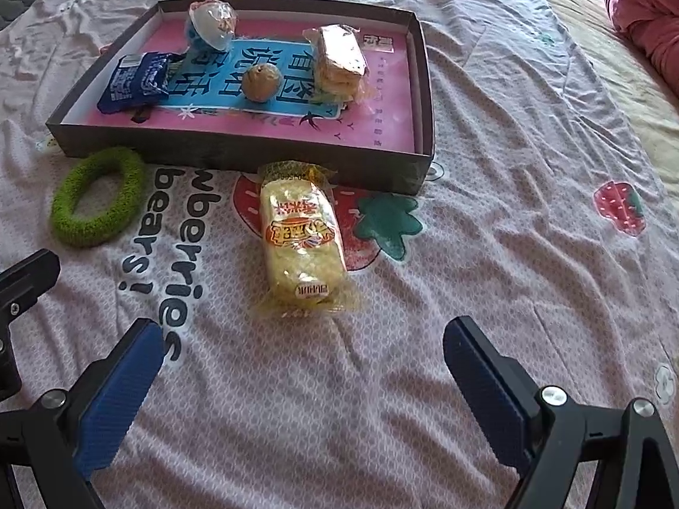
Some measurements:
Query: Which way would a fan aimed from the blue snack packet at pixel x=139, y=76 at the yellow snack pack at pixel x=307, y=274 push the air, left or right as seen by the camera?
[1] left
[2] right
Result: 2
Query: If the blue snack packet at pixel x=139, y=76 and the yellow snack pack got mixed up and traded places, where would the yellow snack pack sit relative to the blue snack packet at pixel x=139, y=76 afterward, left or right?
[1] left
[2] right
Result: 1
Query: Sorting the blue snack packet at pixel x=139, y=76 and the yellow snack pack by pixel row counted from the top, smallest first, which ends up first in the list: the blue snack packet at pixel x=139, y=76 or the yellow snack pack?
[1] the yellow snack pack
[2] the blue snack packet
Result: 2
Query: A robot must reject the incorrect claim about distance to the camera. Which does it reject: the yellow snack pack is nearer or the blue snack packet at pixel x=139, y=76 is nearer?
[1] the blue snack packet is nearer
[2] the yellow snack pack is nearer
Result: 1
Query: Scanning the photo from top to bottom, do you reach the yellow snack pack before the blue snack packet at pixel x=139, y=76?
[1] no
[2] yes
Result: 1
Query: If a point cloud filter discards everything beyond a cutoff distance, which of the blue snack packet at pixel x=139, y=76 or the yellow snack pack could survive while the other is cut?
[1] the blue snack packet
[2] the yellow snack pack
Result: 2
